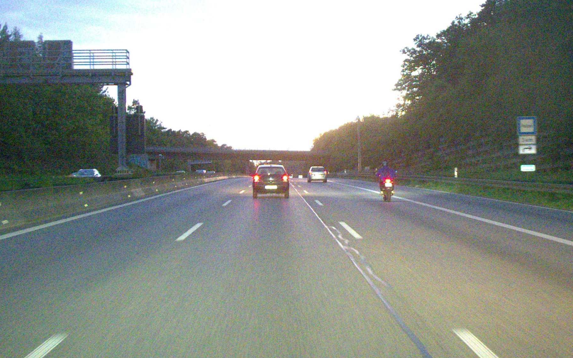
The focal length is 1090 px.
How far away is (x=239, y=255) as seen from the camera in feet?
56.9

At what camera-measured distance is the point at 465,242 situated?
20.1 meters

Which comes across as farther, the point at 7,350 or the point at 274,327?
the point at 274,327

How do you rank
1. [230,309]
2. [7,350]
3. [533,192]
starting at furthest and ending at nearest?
[533,192] > [230,309] > [7,350]

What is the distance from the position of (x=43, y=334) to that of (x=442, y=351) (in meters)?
3.44

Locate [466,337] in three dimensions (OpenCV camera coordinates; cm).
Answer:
(154, 135, 934)

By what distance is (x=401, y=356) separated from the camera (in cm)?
846

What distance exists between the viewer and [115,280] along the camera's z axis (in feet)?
45.0

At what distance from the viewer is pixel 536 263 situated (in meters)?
15.9

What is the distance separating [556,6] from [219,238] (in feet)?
146

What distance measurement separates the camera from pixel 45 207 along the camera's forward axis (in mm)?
28451

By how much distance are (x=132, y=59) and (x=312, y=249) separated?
38723mm

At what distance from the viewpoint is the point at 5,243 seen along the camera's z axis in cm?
1986

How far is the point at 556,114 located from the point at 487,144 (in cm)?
1883

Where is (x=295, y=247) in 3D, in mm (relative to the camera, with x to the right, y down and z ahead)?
(150, 1184, 18901)

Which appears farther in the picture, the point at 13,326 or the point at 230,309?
the point at 230,309

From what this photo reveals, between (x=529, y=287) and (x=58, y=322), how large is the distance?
19.0ft

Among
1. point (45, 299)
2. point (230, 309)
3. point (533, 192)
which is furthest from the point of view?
point (533, 192)

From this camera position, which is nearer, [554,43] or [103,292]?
[103,292]

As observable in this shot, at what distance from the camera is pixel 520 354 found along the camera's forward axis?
860 centimetres

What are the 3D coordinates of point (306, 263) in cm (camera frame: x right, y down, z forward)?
(29, 124, 1600)

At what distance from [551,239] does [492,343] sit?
40.0 ft

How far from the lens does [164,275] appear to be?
14.3m
